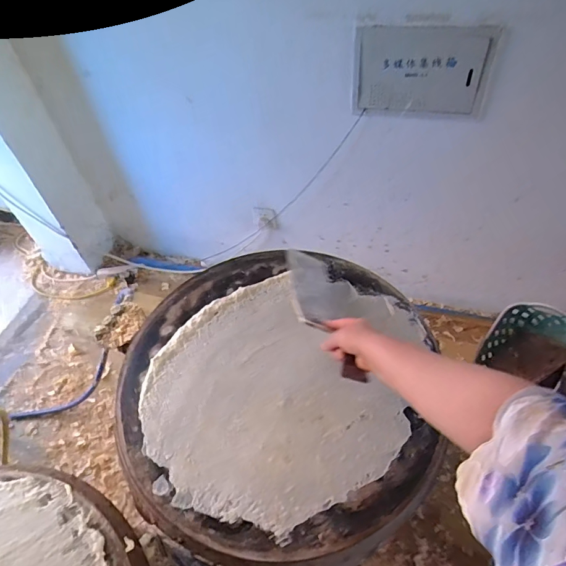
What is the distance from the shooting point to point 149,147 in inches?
58.41

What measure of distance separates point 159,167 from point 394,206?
0.874 metres

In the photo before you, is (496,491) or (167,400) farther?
(167,400)

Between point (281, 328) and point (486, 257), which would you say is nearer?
point (281, 328)

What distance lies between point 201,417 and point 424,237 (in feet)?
3.307

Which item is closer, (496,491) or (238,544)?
(496,491)

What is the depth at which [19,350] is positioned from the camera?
63.98 inches

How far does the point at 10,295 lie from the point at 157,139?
103.4 cm

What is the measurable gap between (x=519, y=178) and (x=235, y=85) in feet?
2.761

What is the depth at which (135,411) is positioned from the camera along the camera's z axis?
70.0cm

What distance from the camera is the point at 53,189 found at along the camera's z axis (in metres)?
1.508

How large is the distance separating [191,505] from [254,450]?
0.118m

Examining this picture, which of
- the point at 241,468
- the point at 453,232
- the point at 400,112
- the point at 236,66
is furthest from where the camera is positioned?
the point at 453,232

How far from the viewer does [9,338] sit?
65.70 inches

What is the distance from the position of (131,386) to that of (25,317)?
1307 mm

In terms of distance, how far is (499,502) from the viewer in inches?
11.61

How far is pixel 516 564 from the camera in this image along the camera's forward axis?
0.243 meters

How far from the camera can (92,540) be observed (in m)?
0.578

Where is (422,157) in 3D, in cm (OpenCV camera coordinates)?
(40.2, -36.1, 117.1)

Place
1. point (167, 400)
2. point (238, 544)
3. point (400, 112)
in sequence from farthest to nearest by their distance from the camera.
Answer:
point (400, 112) > point (167, 400) > point (238, 544)

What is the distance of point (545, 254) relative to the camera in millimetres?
1233

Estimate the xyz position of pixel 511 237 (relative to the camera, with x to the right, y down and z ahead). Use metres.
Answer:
(0.724, -0.144, 1.284)

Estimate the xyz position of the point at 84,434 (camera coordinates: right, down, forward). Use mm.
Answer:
(-690, 525, 1411)
